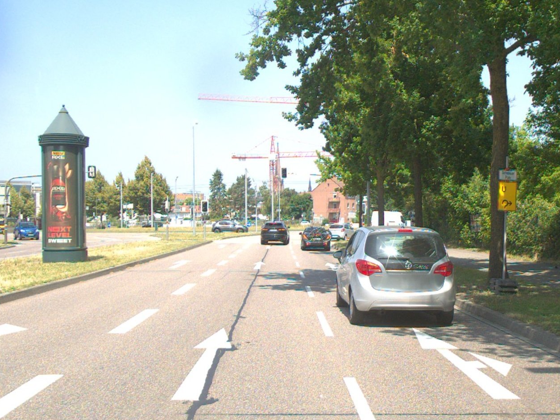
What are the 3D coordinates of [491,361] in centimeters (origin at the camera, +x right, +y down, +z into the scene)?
(253, 174, 842)

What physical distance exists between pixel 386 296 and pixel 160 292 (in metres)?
7.74

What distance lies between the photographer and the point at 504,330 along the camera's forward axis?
431 inches

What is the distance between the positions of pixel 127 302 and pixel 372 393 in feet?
29.6

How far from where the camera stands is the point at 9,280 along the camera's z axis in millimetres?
17427

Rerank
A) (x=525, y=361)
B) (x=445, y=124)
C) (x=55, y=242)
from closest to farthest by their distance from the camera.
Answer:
(x=525, y=361)
(x=445, y=124)
(x=55, y=242)

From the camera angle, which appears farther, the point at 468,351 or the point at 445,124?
the point at 445,124

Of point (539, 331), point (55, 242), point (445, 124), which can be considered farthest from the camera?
point (55, 242)

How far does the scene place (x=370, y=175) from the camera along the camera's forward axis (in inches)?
1488

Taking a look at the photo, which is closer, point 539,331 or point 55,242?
point 539,331

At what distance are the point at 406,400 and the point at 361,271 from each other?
4.62 meters

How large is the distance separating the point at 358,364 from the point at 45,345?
4216mm

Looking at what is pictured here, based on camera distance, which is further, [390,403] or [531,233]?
[531,233]

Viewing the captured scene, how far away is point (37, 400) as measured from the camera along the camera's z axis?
661 cm

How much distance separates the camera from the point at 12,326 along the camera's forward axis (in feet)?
37.0

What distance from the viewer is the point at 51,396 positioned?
6.68 m

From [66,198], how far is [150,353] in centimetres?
1839

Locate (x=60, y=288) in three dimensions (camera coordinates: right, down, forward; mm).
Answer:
(-5282, 1815, 17917)

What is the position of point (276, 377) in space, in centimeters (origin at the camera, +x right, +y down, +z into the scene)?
(-3, 166, 748)

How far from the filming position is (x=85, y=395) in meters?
6.60

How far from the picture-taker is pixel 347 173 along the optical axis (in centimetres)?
4349

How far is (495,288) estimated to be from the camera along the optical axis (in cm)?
1574

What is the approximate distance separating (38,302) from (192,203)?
1963 inches
